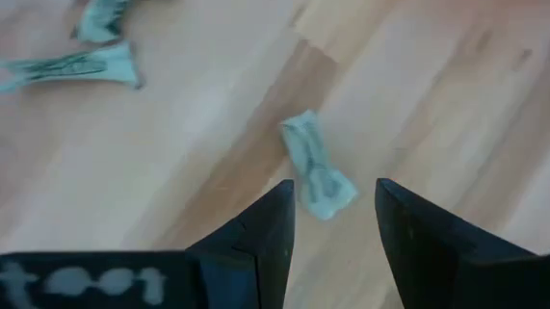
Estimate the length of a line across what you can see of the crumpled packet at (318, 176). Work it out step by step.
Physical size ~ 5.7 cm
Edge pixels: (287, 119), (337, 211)
Apparent size = sqrt((337 - 287)**2 + (211 - 119)**2) = 105 px
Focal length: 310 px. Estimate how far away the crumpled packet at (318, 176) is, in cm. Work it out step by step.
Distance = focal length * physical size / apparent size = 310 * 5.7 / 105 = 16.8 cm
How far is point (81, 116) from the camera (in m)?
0.154
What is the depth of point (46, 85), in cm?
15.1
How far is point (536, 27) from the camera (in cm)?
18.6
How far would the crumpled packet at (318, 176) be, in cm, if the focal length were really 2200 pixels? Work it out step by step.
Distance = focal length * physical size / apparent size = 2200 * 5.7 / 105 = 119.4 cm
